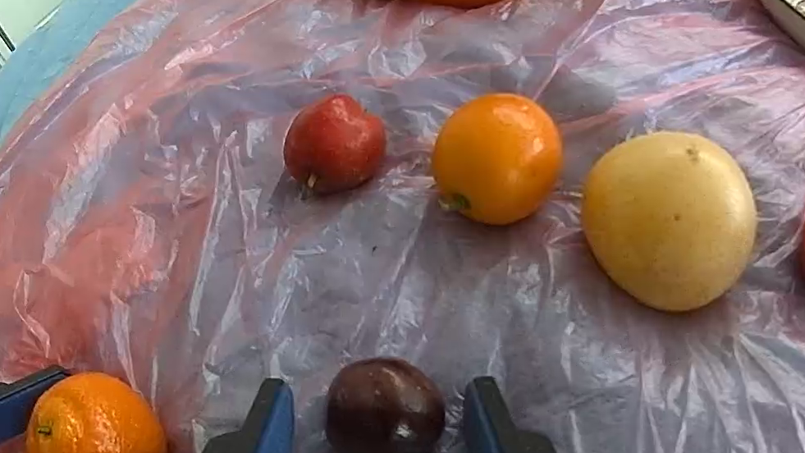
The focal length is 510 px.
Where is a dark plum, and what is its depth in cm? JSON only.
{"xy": [386, 411], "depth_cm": 10.8}
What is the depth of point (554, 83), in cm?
16.7
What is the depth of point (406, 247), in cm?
15.2
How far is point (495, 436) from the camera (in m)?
0.093
